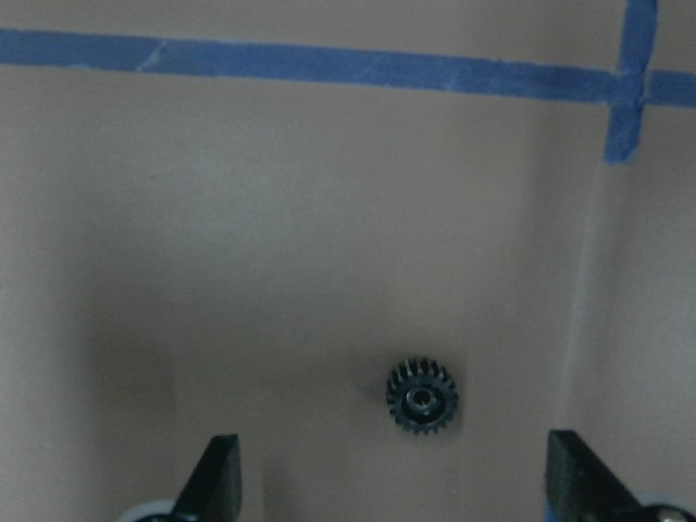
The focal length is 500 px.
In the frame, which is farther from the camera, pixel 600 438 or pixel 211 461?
pixel 600 438

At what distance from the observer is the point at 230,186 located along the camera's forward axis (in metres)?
0.154

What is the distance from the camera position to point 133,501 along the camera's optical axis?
0.172 m

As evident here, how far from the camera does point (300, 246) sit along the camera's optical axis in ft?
0.513

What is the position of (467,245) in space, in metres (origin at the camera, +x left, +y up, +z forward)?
(-0.036, 0.005, 0.156)

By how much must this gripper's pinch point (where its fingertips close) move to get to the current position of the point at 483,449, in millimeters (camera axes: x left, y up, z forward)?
(-31, -4, 7)

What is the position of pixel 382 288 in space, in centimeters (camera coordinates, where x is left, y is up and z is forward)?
(-1.0, -0.8, 15.8)

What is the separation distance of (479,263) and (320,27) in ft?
0.277

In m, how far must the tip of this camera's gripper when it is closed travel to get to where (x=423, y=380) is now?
0.024

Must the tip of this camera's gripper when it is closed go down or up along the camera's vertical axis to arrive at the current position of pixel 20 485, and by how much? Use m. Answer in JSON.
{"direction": "down", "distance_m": 0.019}

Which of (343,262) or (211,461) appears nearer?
(211,461)

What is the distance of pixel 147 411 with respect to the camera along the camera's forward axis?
6.54 inches

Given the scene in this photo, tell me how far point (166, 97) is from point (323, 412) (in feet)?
0.359

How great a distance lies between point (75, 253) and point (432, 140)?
11.6 centimetres

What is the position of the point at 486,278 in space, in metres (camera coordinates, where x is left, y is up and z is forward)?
(-0.042, -0.005, 0.157)

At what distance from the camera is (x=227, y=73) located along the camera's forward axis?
0.148 metres

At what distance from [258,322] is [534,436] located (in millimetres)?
98

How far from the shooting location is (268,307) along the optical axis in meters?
0.160

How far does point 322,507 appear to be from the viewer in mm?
171

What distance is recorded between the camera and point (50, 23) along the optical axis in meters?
0.147

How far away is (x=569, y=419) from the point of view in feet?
0.541

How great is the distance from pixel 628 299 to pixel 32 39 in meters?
0.197

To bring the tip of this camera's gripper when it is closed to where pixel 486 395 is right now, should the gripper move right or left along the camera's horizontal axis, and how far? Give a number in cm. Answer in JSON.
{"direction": "right", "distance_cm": 3.2}
